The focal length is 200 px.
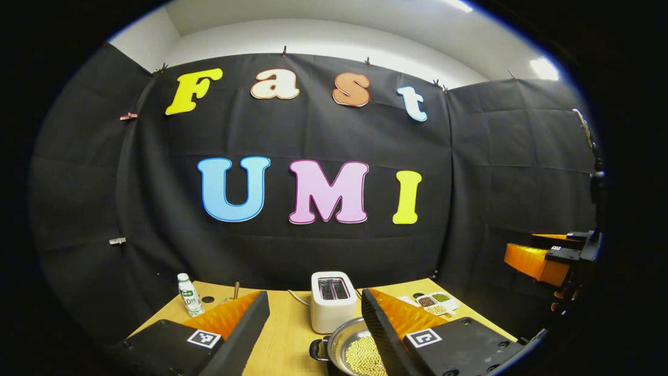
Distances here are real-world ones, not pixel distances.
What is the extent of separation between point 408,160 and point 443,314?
0.833 meters

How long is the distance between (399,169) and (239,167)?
774mm

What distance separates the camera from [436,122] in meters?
1.067

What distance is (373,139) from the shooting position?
94.2cm

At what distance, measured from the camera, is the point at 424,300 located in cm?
51.4

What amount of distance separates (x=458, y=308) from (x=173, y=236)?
1.232 metres

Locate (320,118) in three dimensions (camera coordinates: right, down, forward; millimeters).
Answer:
(-56, -382, 884)

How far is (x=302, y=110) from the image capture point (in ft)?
2.836

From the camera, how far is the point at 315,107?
2.892 ft

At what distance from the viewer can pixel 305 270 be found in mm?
827

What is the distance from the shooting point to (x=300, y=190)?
84.0 cm

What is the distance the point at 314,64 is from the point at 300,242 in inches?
42.89

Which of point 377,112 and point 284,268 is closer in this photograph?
point 284,268

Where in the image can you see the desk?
(285,358)

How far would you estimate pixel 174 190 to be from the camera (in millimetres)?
680

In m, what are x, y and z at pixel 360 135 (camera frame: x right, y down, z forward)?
(0.134, -0.295, 0.927)

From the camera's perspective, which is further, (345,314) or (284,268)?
(284,268)

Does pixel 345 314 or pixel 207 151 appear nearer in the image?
pixel 345 314
